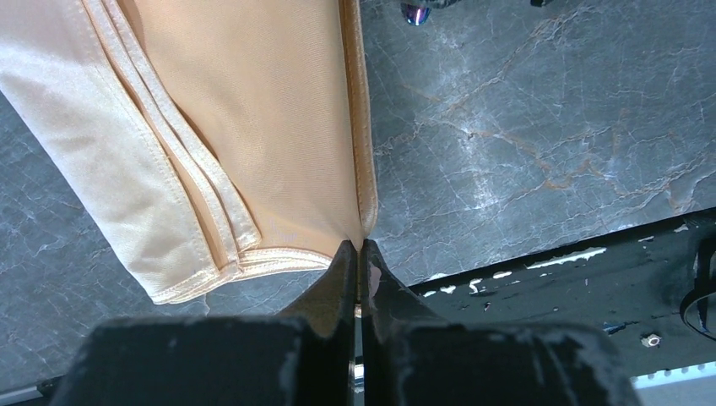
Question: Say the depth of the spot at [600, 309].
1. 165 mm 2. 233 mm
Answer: 2. 233 mm

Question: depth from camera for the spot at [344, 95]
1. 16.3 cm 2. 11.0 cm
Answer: 1. 16.3 cm

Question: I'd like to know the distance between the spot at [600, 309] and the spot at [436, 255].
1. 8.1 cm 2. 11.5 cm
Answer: 2. 11.5 cm

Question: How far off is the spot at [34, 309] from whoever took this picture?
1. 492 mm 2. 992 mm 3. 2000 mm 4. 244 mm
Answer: 4. 244 mm

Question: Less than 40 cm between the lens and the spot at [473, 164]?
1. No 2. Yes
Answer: 2. Yes

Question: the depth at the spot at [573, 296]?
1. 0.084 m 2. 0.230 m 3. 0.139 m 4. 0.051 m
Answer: 2. 0.230 m

